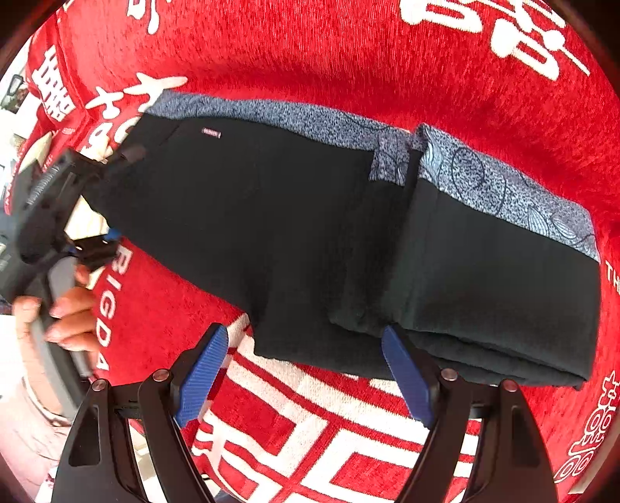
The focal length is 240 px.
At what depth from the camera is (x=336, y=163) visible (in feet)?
0.599

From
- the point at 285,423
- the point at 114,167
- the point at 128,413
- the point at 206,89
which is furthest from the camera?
the point at 206,89

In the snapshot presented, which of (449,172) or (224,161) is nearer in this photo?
(449,172)

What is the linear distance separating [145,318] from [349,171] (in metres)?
0.242

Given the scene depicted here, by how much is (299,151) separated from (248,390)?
0.679 feet

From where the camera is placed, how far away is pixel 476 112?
14.9 cm

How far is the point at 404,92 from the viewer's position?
0.575 feet

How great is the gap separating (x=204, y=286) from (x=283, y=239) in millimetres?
76

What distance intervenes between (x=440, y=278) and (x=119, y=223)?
0.286 meters

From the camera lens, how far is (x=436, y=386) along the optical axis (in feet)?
0.206

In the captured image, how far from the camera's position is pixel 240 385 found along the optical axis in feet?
0.576

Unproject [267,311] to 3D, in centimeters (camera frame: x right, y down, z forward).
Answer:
(-2.7, 3.4, 16.5)

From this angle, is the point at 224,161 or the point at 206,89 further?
the point at 206,89

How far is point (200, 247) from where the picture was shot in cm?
18.5

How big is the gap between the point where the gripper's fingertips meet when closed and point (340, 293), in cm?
2.9

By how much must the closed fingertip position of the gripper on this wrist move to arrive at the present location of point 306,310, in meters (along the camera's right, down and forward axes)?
(-0.001, -0.005, 0.028)

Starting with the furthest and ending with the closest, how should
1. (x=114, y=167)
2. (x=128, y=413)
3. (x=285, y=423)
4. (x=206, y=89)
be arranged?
(x=206, y=89) > (x=285, y=423) > (x=114, y=167) > (x=128, y=413)

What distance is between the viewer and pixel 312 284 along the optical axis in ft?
0.528

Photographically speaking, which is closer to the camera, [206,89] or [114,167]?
[114,167]

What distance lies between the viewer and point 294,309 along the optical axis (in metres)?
0.160

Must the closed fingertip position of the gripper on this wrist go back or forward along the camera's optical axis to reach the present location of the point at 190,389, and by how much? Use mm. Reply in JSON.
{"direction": "back", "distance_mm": 61}

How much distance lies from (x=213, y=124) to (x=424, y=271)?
23.3cm

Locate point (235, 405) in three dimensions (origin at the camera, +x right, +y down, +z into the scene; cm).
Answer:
(-6.0, 12.2, 17.2)

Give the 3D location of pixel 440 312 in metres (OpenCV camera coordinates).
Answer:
(0.073, 0.027, 0.112)

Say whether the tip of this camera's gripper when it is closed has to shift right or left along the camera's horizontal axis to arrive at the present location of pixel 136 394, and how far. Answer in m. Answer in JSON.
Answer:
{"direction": "left", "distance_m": 0.061}

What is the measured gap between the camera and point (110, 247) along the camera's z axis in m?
0.185
